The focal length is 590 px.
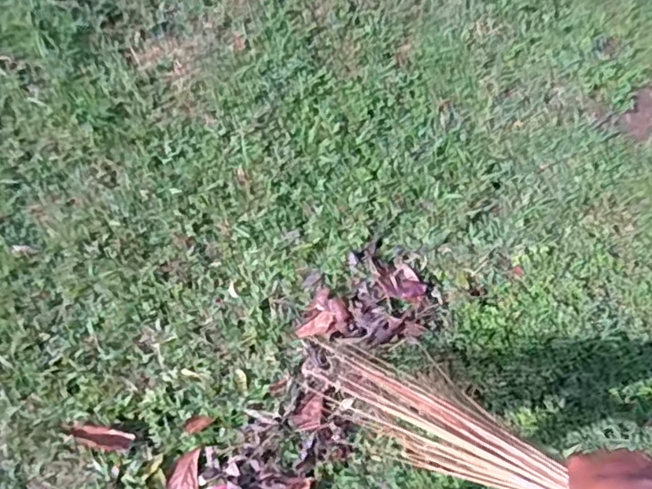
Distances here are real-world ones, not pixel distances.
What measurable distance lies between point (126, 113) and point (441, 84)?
81.8cm

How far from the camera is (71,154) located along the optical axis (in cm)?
151.1

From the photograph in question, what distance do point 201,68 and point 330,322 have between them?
786 mm

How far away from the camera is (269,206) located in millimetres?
1469

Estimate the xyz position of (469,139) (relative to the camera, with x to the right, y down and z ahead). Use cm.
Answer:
(36.5, -25.3, 153.2)

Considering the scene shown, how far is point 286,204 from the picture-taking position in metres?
1.470

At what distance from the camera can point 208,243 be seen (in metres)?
1.439

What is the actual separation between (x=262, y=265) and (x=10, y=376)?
0.599 m

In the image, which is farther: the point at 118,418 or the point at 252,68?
the point at 252,68

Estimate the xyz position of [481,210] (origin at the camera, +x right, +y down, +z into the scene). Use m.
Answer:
(0.375, -0.073, 1.429)

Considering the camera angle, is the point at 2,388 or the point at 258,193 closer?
the point at 2,388

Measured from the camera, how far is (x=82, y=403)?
4.038 ft

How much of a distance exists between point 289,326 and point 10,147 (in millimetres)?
826

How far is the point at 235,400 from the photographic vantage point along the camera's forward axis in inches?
47.66

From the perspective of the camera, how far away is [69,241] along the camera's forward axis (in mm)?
1420

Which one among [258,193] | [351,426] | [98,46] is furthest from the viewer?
[98,46]

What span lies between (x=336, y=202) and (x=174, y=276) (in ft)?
1.396

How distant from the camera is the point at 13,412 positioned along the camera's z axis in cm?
123.1

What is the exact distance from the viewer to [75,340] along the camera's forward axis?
1.313 metres

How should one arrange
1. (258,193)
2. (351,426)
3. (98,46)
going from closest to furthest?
(351,426), (258,193), (98,46)

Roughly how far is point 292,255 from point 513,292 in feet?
1.703

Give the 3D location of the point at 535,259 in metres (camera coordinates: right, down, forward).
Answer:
(0.485, 0.040, 1.355)
